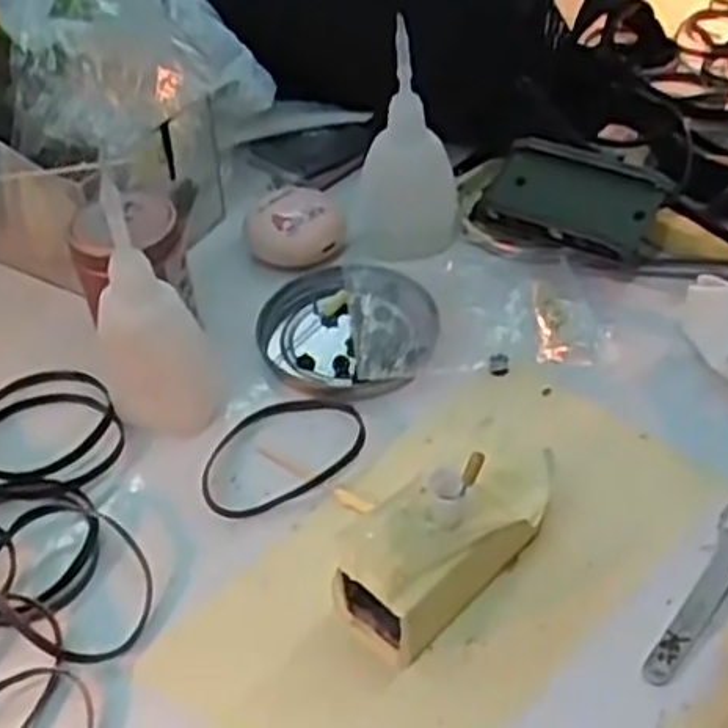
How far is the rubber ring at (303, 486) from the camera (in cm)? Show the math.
Edge pixels: (201, 492), (359, 412)
Physical size ≈ 7.0 cm
Apparent size = √((359 − 201)² + (492 − 412)²) = 177 px
Focal length ≈ 1000 px
Depth = focal length × physical size / apparent size = 1000 × 7.0 / 177 = 39.5 cm
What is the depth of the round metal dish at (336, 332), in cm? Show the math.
Edge pixels: (255, 329), (440, 329)
Physical size ≈ 8.3 cm
Apparent size = 440 − 255 = 185 px
Depth = focal length × physical size / apparent size = 1000 × 8.3 / 185 = 44.9 cm
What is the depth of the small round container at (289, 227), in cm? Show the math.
Edge pixels: (244, 227), (345, 227)
Physical size ≈ 4.9 cm
Apparent size = 345 − 244 = 101 px
Depth = focal length × physical size / apparent size = 1000 × 4.9 / 101 = 48.5 cm
